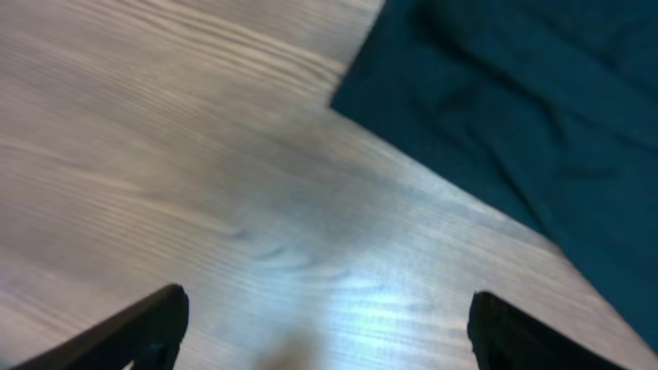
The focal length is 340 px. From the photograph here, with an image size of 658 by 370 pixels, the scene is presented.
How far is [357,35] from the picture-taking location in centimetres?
24.9

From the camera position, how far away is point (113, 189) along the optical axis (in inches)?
12.04

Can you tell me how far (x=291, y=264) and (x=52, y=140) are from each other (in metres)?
0.247

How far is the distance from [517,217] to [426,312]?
112mm

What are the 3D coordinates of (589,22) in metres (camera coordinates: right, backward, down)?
(0.177, -0.226, -0.112)

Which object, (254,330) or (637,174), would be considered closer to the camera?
(637,174)

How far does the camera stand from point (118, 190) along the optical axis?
1.002ft

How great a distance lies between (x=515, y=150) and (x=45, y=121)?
15.84 inches

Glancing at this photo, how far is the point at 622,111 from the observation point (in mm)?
235

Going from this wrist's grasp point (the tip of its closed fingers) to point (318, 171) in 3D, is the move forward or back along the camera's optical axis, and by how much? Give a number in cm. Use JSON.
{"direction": "forward", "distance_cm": 18.1}

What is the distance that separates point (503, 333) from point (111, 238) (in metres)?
0.348

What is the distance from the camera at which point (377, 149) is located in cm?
26.6

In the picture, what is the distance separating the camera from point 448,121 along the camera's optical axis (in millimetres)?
253

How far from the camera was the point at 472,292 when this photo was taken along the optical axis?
0.927ft

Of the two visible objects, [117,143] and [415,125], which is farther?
[117,143]

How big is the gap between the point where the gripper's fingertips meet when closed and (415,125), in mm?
192

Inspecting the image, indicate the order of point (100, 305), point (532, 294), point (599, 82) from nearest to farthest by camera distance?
point (599, 82) → point (532, 294) → point (100, 305)

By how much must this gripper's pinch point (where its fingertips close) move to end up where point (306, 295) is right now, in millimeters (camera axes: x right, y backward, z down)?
(-20, -210, 66)

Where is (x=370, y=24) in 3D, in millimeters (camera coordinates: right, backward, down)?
(30, -246, -120)

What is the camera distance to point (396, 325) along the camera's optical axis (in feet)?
0.982

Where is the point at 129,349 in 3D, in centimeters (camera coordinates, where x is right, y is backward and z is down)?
(-4.2, -6.9, 3.4)

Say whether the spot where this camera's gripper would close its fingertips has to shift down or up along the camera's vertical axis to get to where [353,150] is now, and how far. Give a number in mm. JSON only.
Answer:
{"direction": "up", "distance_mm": 62}

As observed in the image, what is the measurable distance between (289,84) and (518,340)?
0.235 m

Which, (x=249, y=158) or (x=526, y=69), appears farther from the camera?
(x=249, y=158)

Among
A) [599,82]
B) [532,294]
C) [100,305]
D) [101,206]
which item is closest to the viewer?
[599,82]

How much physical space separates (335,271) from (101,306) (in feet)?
0.811

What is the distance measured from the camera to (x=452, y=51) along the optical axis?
242mm
